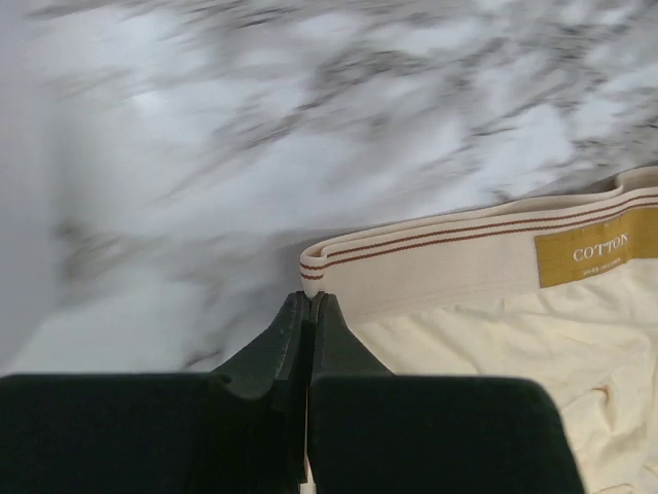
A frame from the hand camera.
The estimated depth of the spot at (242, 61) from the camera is 128 millimeters.
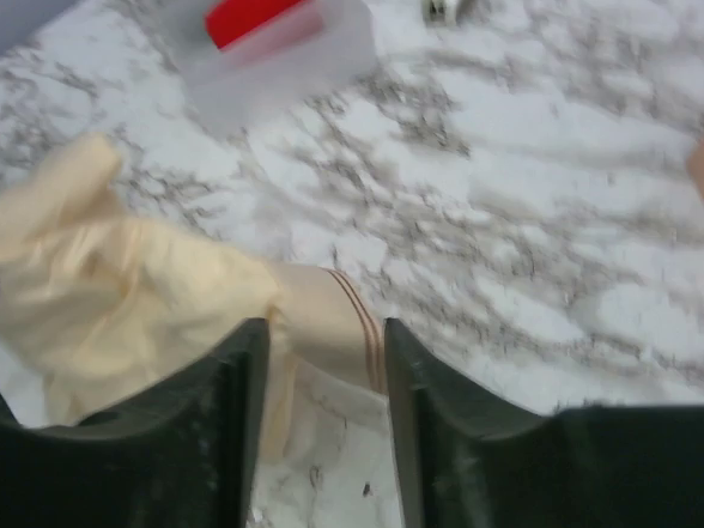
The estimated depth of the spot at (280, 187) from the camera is 394 millimeters.
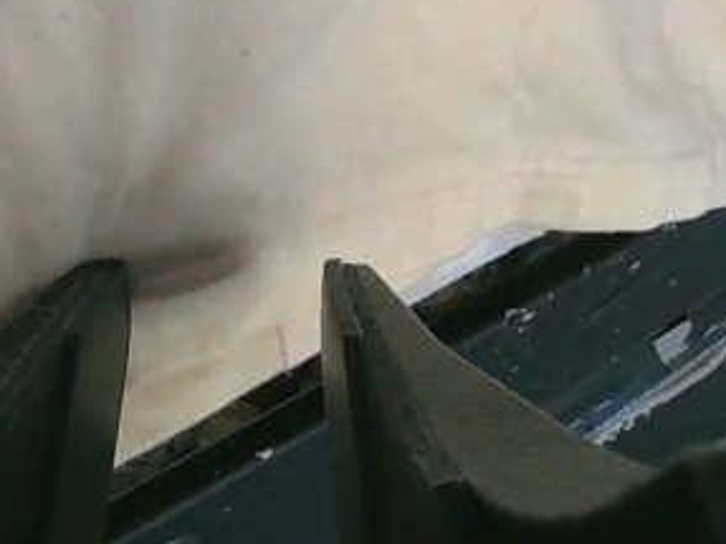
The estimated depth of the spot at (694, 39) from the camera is 222 millimeters.
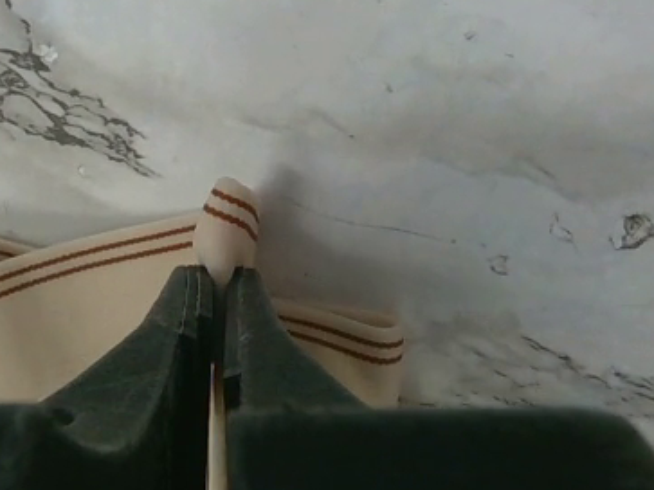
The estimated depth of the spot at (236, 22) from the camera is 143 millimeters.
